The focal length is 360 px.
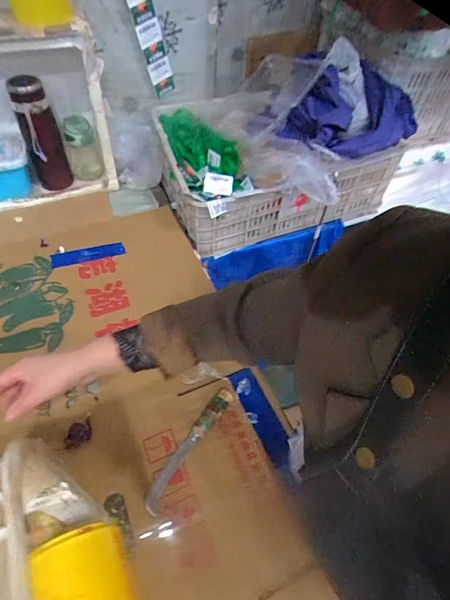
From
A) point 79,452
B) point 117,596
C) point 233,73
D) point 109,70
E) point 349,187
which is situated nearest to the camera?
point 117,596

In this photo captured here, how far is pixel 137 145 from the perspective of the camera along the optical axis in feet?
3.41

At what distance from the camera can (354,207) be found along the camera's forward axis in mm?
1013

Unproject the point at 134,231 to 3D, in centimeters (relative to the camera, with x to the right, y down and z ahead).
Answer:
(-22.8, -17.2, 90.3)

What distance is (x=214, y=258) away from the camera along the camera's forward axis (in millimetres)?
956

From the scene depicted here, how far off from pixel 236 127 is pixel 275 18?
553 mm

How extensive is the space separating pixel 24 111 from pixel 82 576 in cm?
86.4

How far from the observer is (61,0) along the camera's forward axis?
2.105 feet

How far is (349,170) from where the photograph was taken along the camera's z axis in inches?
34.26

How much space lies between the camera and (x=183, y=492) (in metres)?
0.53

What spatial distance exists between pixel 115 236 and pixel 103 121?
0.26 metres

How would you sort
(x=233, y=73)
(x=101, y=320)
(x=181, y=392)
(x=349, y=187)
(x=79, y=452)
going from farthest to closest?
(x=233, y=73) > (x=349, y=187) > (x=101, y=320) > (x=181, y=392) > (x=79, y=452)

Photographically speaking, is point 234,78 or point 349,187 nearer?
point 349,187

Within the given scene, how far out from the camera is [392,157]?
91.2 centimetres

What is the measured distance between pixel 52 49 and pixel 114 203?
394 millimetres

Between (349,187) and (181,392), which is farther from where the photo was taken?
(349,187)

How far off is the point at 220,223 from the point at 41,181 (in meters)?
0.51

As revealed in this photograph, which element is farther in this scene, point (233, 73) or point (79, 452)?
point (233, 73)

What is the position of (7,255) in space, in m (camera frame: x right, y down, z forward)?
(-0.509, -0.103, 0.840)

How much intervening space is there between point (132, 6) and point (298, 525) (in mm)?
986

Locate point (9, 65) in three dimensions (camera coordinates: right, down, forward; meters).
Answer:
(-0.431, -0.469, 0.719)

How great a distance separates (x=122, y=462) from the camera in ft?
1.81

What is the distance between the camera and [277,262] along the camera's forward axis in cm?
102.9
